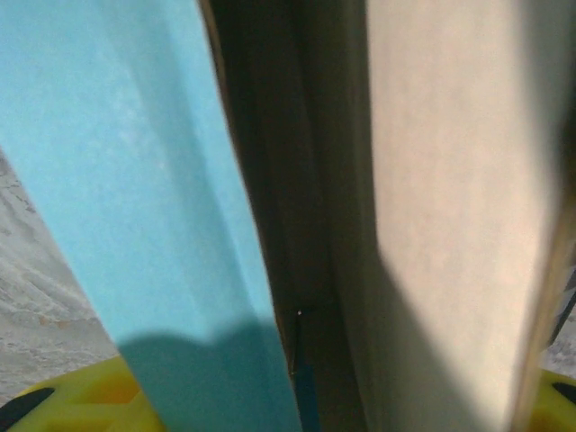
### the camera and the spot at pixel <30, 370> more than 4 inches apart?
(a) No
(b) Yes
b

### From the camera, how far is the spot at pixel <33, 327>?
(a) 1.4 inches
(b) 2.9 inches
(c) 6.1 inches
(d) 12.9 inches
c

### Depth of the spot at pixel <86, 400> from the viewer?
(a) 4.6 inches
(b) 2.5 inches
b

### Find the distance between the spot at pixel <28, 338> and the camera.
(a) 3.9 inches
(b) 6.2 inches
b

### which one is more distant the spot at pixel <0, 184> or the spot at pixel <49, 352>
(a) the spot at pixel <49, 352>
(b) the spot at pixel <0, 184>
a

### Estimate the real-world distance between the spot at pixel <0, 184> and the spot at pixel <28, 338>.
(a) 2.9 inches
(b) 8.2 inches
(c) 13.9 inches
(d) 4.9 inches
a

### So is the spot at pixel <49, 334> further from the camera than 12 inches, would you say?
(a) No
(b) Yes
a

